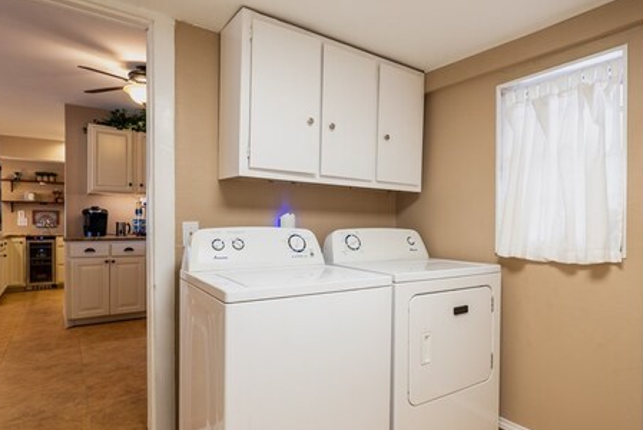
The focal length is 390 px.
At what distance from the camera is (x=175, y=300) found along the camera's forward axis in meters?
2.11

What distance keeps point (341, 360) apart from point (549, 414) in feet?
4.37

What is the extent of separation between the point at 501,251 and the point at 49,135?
7001 millimetres

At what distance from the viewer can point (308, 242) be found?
2.19m

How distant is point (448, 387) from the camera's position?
6.26ft

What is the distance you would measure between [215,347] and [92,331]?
145 inches

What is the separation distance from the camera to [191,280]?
1748 mm

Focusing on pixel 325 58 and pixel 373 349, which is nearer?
pixel 373 349

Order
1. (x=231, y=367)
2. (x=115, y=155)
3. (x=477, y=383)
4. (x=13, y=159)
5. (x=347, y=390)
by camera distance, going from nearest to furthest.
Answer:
(x=231, y=367), (x=347, y=390), (x=477, y=383), (x=115, y=155), (x=13, y=159)

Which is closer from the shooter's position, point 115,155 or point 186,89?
point 186,89

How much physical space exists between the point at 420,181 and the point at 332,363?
1542 mm

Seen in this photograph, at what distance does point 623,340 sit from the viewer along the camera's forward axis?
1.72 meters

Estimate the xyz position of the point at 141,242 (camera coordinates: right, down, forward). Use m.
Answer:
(-2.10, 0.34, 4.81)

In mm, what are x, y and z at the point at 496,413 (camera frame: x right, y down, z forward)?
(1005, 1139, 2137)

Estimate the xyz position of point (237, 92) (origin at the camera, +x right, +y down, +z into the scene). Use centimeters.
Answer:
(-41, -60, 201)

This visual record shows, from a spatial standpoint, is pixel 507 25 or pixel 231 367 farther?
pixel 507 25

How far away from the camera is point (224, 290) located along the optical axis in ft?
4.41

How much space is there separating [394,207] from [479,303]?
3.72 feet

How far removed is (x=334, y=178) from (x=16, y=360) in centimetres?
324

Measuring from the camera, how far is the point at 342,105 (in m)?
2.27

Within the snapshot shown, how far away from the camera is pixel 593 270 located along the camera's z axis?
6.08 feet

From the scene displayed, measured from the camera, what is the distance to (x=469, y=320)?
2.00 m

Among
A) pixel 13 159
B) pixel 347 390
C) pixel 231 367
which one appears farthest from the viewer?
pixel 13 159
